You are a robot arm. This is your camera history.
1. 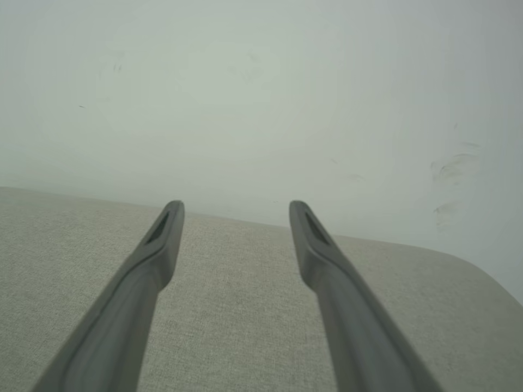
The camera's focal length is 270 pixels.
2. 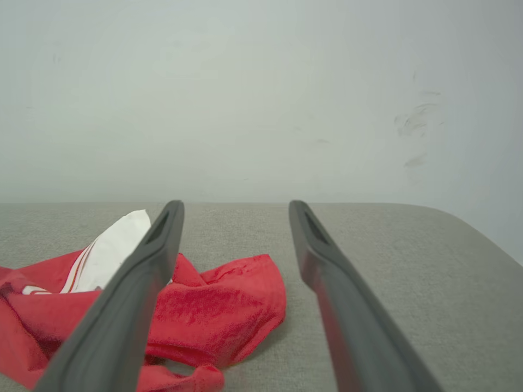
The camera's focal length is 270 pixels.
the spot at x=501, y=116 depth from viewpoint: 57.9 cm.
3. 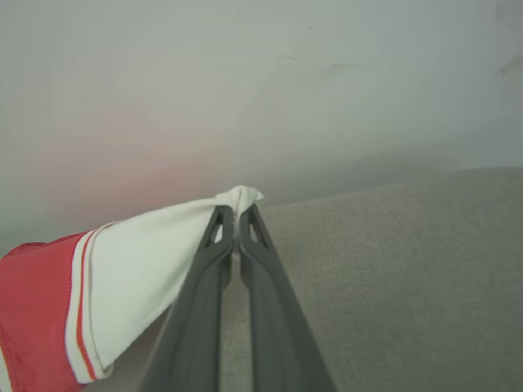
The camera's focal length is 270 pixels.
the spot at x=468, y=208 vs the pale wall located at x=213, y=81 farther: The pale wall located at x=213, y=81.
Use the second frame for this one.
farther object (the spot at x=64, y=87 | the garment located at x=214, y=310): The spot at x=64, y=87.
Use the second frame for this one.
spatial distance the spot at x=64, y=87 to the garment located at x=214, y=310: 58.2 cm.
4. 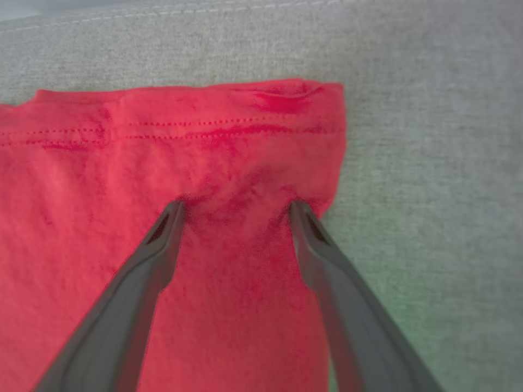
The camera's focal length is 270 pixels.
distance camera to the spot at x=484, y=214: 10.9 cm.
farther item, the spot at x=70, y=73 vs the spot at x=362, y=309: The spot at x=70, y=73.
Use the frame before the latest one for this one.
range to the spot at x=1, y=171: 34.9 cm.
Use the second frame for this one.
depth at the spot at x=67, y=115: 52.9 cm.
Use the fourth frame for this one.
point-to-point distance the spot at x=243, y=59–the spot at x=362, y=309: 11.7 cm.
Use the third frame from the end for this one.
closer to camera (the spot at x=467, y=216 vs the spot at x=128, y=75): The spot at x=128, y=75.
